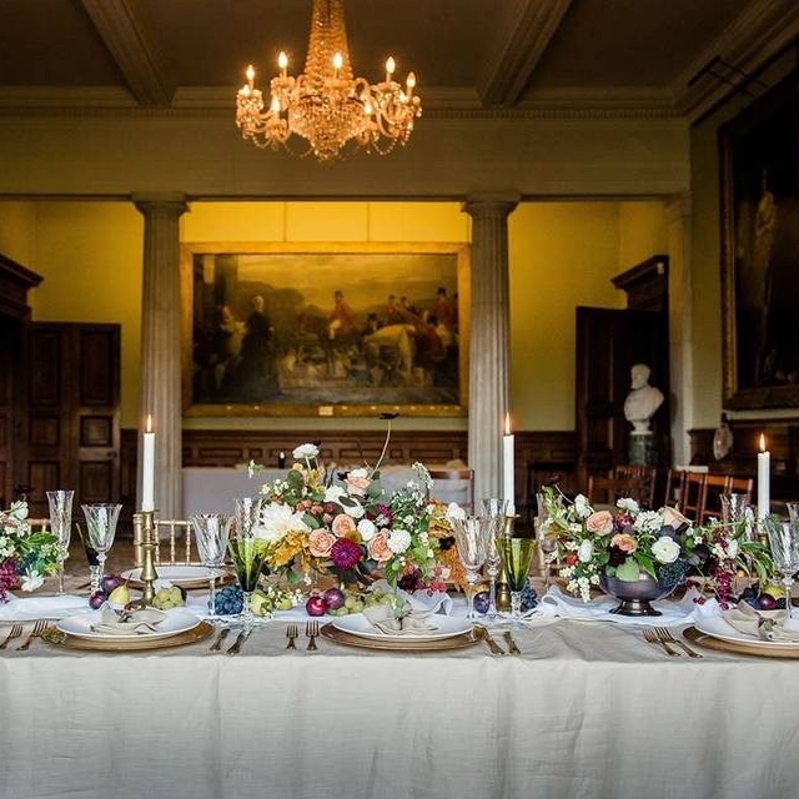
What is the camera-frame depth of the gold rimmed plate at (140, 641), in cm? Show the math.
Opposite edges: (42, 639), (214, 632)
Physical size across the view: about 35.8 cm
Apparent size = sqrt((214 - 42)^2 + (639 - 632)^2) = 172 px
Focal length: about 1030 px
Depth = focal length * physical size / apparent size = 1030 * 35.8 / 172 = 214.4 cm
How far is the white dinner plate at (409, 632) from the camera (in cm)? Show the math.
Opposite edges: (324, 625), (473, 629)
Physical size across the view: about 32.3 cm
Apparent size = sqrt((473 - 324)^2 + (629 - 625)^2) = 149 px
Depth = focal length * physical size / apparent size = 1030 * 32.3 / 149 = 223.3 cm
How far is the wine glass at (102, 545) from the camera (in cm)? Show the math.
Opposite edges: (83, 504), (93, 594)
Physical size across the view: about 22.6 cm
Apparent size = sqrt((93 - 83)^2 + (594 - 504)^2) = 91 px
Depth = focal length * physical size / apparent size = 1030 * 22.6 / 91 = 255.8 cm
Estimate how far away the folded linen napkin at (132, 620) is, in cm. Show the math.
Opposite edges: (93, 623), (160, 623)
Physical size across the view: about 14.6 cm
Apparent size = 160 - 93 = 67 px
Depth = focal length * physical size / apparent size = 1030 * 14.6 / 67 = 224.4 cm
